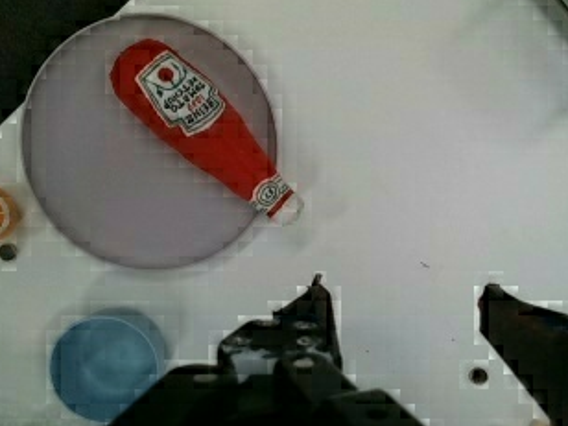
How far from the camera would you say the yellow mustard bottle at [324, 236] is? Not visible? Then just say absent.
absent
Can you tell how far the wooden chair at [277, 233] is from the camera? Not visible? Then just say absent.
absent
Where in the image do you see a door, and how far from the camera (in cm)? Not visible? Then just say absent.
absent
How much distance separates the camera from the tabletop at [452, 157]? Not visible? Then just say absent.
55.4 cm.
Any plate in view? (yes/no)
Yes.
